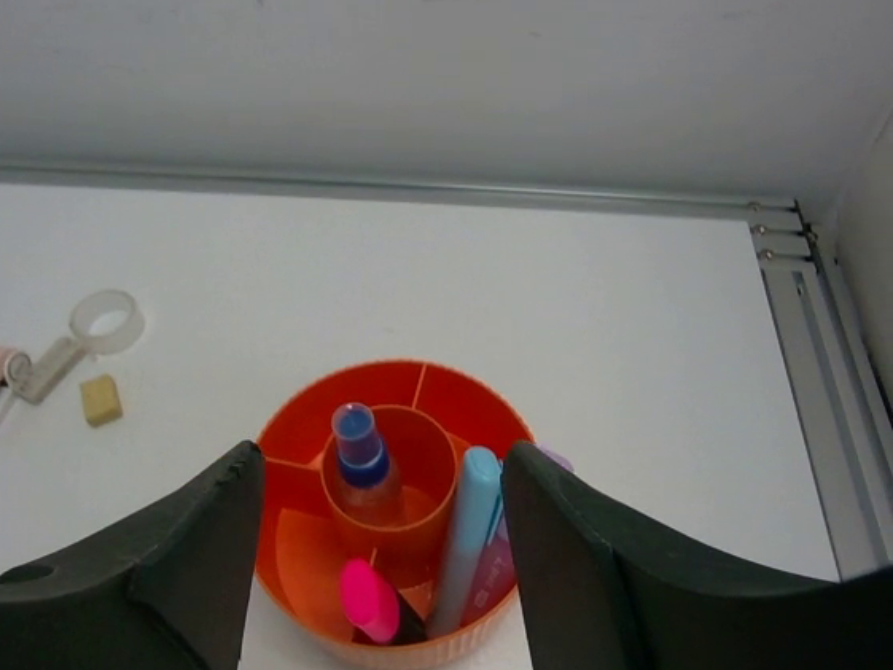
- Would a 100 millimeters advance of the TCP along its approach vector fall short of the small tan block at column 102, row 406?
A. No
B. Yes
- B
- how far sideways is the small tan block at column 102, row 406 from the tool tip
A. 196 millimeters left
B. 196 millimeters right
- A
